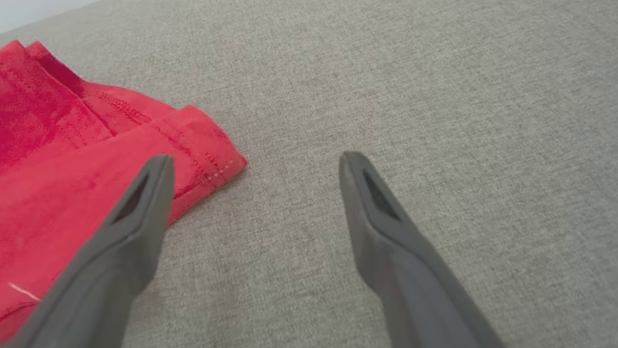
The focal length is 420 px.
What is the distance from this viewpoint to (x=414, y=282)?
0.257 feet

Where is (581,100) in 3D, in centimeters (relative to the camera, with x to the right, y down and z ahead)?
(11.0, -3.0, 17.4)

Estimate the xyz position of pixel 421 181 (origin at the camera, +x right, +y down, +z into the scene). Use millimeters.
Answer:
(42, 3, 161)

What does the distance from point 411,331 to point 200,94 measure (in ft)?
0.57

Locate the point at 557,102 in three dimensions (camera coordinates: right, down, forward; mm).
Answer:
(101, -29, 176)

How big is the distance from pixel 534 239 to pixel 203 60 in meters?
0.19

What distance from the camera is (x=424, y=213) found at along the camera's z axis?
0.15 m

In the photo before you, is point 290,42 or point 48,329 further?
point 290,42

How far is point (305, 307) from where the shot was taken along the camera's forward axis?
0.14 meters

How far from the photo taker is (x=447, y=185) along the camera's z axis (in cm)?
15.9

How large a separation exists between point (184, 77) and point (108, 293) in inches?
7.01

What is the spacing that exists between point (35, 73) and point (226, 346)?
16.5 centimetres

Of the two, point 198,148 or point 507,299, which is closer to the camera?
point 507,299

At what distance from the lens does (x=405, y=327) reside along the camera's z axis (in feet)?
0.25

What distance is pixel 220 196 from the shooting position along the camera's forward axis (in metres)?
0.17

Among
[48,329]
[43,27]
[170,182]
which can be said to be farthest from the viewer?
[43,27]

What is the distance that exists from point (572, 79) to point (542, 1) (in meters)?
0.07

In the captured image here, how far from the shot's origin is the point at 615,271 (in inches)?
5.20

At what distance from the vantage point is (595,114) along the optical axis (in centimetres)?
16.9

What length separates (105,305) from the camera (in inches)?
2.70

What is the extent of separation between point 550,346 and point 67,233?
0.17m

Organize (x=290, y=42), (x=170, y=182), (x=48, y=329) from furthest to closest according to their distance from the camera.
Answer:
(x=290, y=42), (x=170, y=182), (x=48, y=329)
